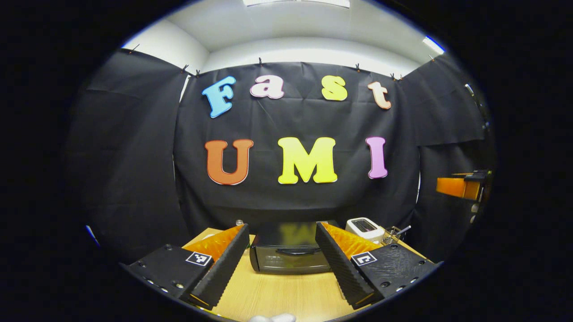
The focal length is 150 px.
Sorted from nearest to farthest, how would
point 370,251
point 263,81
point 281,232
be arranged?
point 370,251 < point 281,232 < point 263,81

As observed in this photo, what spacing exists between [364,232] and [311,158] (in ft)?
1.658

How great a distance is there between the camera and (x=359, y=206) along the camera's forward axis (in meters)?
0.733

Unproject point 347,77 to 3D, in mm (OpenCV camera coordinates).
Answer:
(471, -735, 806)

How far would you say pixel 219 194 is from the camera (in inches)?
29.22

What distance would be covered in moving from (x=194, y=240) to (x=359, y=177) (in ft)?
3.237

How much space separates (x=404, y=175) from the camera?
2.202ft

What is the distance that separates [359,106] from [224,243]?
1011 mm

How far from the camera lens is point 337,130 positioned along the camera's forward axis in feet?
2.628

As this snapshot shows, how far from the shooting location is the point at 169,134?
67.0 cm

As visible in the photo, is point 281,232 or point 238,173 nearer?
point 281,232

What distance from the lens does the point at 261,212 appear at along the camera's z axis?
2.371 ft

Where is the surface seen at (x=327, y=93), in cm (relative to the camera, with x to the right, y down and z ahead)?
(28.7, -52.6, 81.1)

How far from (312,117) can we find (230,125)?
49.6 centimetres

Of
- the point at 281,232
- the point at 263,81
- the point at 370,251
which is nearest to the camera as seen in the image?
the point at 370,251

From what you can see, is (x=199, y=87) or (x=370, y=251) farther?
(x=199, y=87)

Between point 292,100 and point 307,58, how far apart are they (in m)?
0.529

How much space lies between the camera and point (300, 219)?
715 mm

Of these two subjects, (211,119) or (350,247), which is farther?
(211,119)

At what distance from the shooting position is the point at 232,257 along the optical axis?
8.3 cm

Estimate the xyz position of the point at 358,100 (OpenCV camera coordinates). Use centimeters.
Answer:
(50.3, -48.7, 78.6)

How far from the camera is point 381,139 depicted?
73.4cm

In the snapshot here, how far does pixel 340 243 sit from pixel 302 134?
0.753 m
